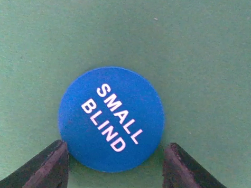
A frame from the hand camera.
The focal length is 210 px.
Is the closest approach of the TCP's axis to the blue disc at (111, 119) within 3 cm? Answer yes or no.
Yes

